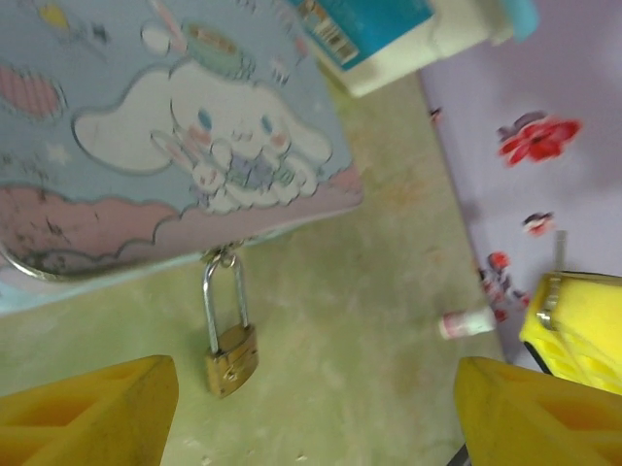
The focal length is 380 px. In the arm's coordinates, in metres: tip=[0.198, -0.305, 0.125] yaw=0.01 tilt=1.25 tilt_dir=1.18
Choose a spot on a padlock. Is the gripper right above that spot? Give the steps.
Padlock: at (231, 359)
Going straight down, the gripper lands at: (109, 390)
Offset right in the picture ~ 0.044 m
Offset up in the picture ~ 0.019 m
Picture right, in the arm's axes = (cos(yaw), sin(yaw)) = (cos(0.01), sin(0.01)) = (1.000, 0.010)
Picture up, in the arm's axes = (-sin(yaw), cos(yaw)) = (-0.010, 1.000)
Move = offset right * picture right + offset up * picture up = 0.044 * (1.000, 0.010) + 0.019 * (-0.010, 1.000) = (0.044, 0.019) m
New position = tip + move = (0.198, -0.305) + (0.044, 0.019) = (0.242, -0.286) m
Length of the move = sqrt(0.044**2 + 0.019**2) = 0.048 m
Lined up (within 0.02 m)? 0.048 >= 0.02, so no
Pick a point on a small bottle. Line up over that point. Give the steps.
Small bottle: at (469, 322)
Going straight down, the gripper lands at: (109, 390)
Offset right in the picture ~ 0.338 m
Offset up in the picture ~ 0.111 m
Picture right, in the arm's axes = (cos(yaw), sin(yaw)) = (cos(0.01), sin(0.01)) = (1.000, 0.010)
Picture up, in the arm's axes = (-sin(yaw), cos(yaw)) = (-0.010, 1.000)
Move = offset right * picture right + offset up * picture up = 0.338 * (1.000, 0.010) + 0.111 * (-0.010, 1.000) = (0.337, 0.114) m
New position = tip + move = (0.198, -0.305) + (0.337, 0.114) = (0.535, -0.191) m
Length of the move = sqrt(0.337**2 + 0.114**2) = 0.356 m
Lined up before moving (within 0.02 m)? 0.356 >= 0.02, so no
